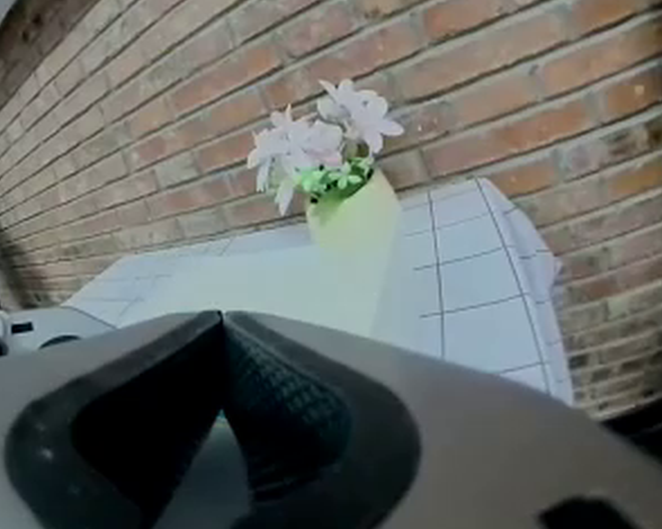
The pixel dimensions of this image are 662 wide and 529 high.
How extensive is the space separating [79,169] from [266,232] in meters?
0.519

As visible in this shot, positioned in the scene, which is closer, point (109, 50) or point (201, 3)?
point (201, 3)

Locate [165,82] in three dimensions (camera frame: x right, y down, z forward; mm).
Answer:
(-279, -311, 484)

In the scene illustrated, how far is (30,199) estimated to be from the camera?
801 millimetres

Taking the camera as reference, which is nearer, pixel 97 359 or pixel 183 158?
pixel 97 359

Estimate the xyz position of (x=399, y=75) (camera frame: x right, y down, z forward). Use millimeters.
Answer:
(105, -242, 423)

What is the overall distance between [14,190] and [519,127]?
1.356 meters

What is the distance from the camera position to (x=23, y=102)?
58.4 centimetres

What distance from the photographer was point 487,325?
0.286 m

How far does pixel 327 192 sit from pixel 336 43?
21.6 centimetres

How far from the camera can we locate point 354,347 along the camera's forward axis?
9.7 cm

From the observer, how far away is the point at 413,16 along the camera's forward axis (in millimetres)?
373

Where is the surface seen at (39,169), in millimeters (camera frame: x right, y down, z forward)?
(-815, -221, 710)

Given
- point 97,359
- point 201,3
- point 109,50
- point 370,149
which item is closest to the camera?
point 97,359

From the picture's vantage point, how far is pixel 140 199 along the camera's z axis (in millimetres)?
660

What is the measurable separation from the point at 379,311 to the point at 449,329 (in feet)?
0.322

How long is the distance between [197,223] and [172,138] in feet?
0.609

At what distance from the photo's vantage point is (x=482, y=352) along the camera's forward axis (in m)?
0.269

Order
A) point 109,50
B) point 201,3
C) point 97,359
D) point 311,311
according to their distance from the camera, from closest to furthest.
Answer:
point 97,359
point 311,311
point 201,3
point 109,50

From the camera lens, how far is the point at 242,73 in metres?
0.453

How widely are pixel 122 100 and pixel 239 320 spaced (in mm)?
646

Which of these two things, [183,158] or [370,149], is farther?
[183,158]

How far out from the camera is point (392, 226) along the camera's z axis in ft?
1.462
